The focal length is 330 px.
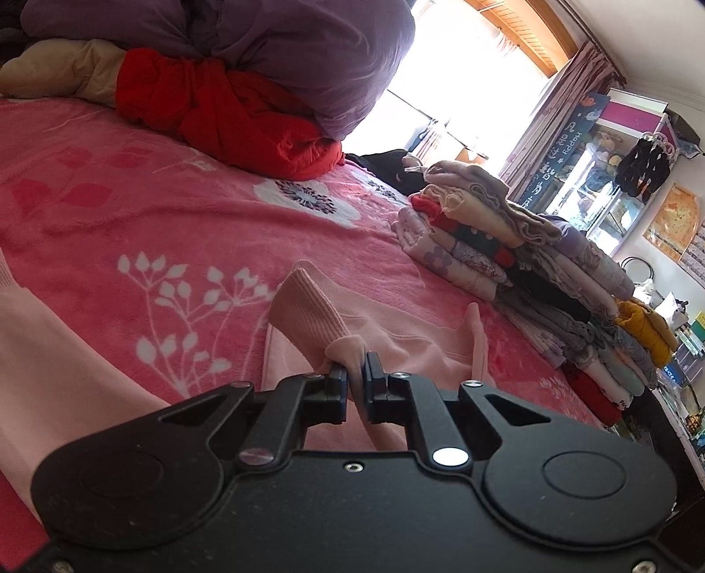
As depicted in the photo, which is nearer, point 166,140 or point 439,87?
point 166,140

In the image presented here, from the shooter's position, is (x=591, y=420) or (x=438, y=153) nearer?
(x=591, y=420)

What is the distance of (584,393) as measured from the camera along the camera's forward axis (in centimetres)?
54.7

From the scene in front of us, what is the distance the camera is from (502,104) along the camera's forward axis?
2867 mm

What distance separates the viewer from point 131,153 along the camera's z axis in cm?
30.8

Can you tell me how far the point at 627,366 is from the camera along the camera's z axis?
0.499 m

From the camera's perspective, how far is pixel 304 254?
366 millimetres

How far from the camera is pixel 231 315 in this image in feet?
0.771

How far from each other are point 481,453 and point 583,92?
9.355ft

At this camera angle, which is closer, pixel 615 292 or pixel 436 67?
pixel 615 292

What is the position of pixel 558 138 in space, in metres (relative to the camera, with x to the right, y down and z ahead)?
(1.535, -1.094, 1.941)

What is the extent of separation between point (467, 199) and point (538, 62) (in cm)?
362.8

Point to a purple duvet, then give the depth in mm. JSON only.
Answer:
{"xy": [273, 53], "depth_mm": 424}

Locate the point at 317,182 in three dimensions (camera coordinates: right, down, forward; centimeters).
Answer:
(-7.4, -20.1, 63.0)

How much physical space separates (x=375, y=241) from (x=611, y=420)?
66.6cm

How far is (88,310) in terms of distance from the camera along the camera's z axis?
157mm

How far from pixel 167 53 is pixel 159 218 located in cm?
37.6

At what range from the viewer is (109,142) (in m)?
0.294
